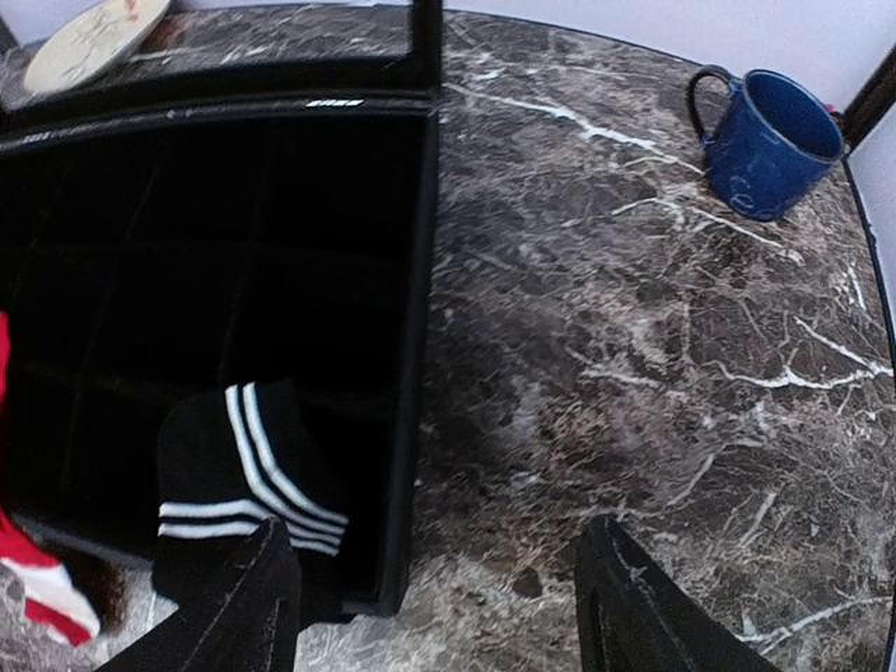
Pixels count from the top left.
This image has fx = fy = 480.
**Question:** Where should a text box go to avoid covering the fabric near 70,605, right or left?
**Answer:** right

**Question:** If you ran np.fliplr on the photo, which side would the fabric near 70,605 appear on, left or right?
**Answer:** right

